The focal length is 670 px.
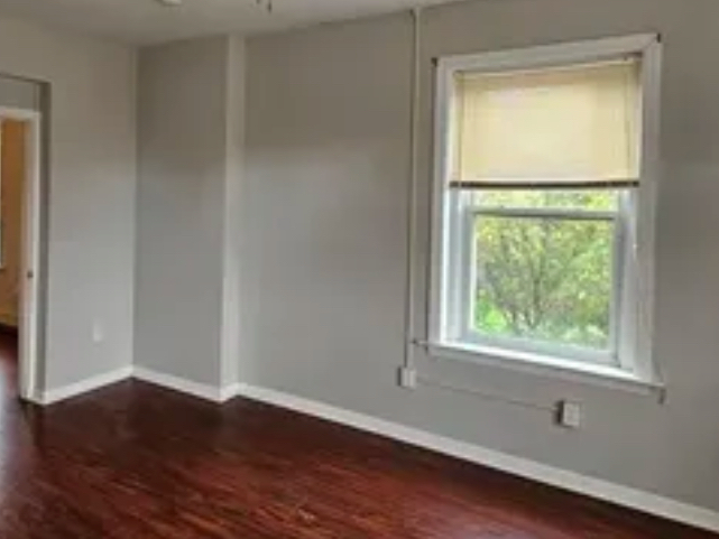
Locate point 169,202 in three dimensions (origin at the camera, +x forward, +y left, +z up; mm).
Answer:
(4529, 1337, 470)

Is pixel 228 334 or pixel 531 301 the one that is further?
pixel 228 334

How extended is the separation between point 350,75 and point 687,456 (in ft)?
8.32

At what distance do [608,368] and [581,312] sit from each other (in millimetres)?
283

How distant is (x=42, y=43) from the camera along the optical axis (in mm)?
3797

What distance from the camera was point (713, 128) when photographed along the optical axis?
3226 mm

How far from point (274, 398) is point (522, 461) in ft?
5.10

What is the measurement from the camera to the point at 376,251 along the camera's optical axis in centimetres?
406

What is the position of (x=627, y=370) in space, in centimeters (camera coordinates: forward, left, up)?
(353, -120, -45)

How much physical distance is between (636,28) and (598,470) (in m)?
2.09

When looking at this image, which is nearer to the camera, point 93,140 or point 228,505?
point 228,505

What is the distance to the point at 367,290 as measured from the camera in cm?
412

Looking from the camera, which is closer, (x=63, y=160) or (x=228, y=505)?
(x=228, y=505)

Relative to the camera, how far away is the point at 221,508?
310 cm

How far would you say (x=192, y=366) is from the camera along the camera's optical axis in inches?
180

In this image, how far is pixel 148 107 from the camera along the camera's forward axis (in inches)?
179

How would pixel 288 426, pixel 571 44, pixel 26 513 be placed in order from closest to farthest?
pixel 26 513 → pixel 571 44 → pixel 288 426

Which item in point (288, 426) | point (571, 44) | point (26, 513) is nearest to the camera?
point (26, 513)

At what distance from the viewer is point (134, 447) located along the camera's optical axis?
364 cm

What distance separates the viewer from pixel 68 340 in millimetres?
4266

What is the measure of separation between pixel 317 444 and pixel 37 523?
1.64 m

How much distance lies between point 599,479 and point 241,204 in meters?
2.51

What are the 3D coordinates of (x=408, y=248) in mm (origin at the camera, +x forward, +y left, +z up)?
(3963, -248, 134)
